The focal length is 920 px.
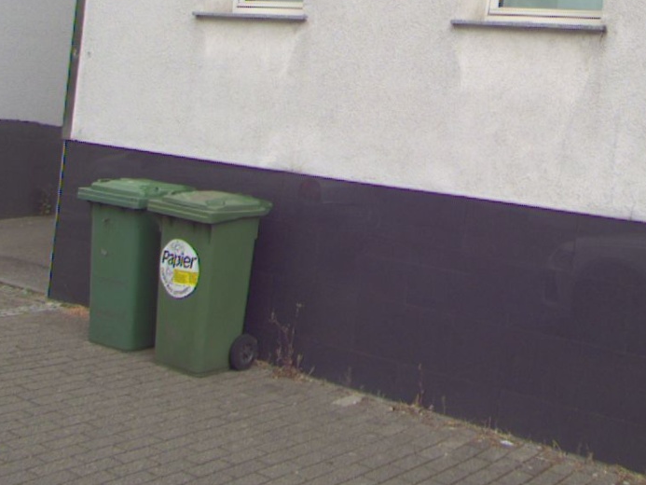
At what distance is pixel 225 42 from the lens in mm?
5628

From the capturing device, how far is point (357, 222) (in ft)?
16.5

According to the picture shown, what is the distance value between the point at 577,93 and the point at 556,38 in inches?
11.2

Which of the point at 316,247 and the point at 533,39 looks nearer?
the point at 533,39

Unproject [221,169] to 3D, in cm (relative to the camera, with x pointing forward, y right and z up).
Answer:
(561, -59, 43)

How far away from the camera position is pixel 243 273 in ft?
16.9

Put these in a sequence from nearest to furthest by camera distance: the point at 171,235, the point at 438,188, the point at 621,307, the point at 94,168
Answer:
the point at 621,307, the point at 438,188, the point at 171,235, the point at 94,168

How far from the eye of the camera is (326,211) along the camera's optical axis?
16.8 ft

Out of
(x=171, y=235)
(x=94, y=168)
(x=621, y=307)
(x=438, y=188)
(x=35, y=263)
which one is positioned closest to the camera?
(x=621, y=307)

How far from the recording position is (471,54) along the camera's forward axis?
15.1 feet

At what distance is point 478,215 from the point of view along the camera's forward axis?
15.0 feet

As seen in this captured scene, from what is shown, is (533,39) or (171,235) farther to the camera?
(171,235)

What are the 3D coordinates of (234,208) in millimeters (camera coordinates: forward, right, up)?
(5203, -475, 186)

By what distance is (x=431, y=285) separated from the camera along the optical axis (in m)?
4.75

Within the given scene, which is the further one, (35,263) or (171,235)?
(35,263)

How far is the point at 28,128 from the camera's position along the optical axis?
378 inches

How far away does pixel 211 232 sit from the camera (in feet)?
16.1

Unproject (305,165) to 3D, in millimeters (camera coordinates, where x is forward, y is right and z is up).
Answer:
(5248, -91, 422)

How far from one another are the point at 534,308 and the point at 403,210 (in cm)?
88

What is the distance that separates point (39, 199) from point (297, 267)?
210 inches

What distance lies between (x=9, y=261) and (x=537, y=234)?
4981mm

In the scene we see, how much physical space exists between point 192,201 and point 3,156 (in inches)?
198

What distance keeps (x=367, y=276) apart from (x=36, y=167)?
5.78 meters
